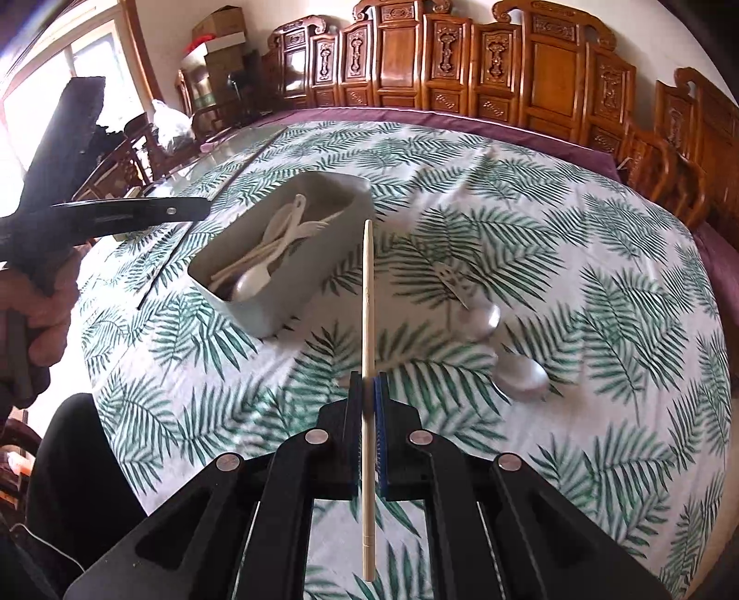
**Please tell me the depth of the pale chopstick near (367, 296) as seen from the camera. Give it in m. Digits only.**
0.143

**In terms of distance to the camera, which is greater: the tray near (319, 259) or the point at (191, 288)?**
point at (191, 288)

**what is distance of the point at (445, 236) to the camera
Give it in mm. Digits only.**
305

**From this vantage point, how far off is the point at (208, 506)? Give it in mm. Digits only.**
50

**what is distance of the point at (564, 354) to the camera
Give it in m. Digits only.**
0.200

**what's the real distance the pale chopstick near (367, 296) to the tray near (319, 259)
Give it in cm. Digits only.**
13.6

